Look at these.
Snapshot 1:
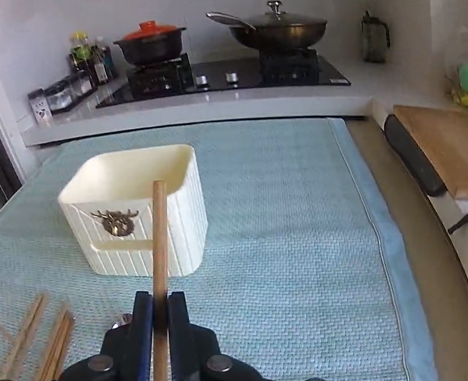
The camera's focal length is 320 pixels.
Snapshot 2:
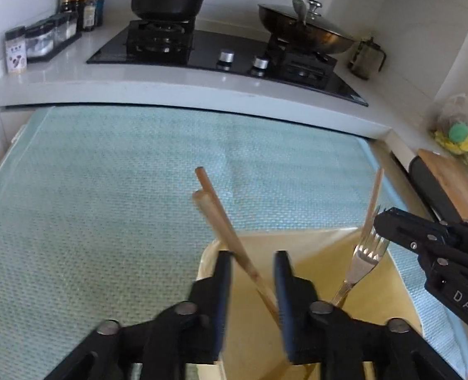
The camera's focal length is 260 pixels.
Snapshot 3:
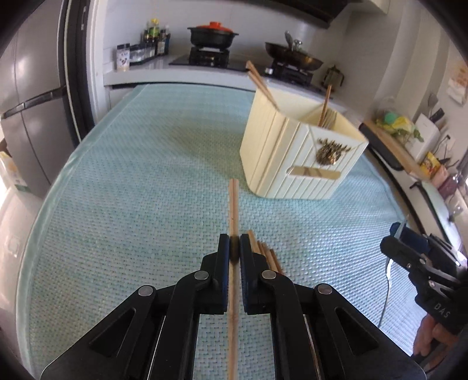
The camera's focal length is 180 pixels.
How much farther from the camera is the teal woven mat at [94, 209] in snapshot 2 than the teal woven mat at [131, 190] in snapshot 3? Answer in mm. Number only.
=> 74
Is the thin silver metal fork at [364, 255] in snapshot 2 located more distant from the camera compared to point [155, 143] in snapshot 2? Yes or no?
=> no
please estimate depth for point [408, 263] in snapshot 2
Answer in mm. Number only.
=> 349
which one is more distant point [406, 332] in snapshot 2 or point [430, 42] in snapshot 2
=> point [430, 42] in snapshot 2
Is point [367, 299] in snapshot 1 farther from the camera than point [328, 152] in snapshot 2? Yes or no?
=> no
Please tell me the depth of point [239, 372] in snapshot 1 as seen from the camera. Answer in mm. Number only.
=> 74
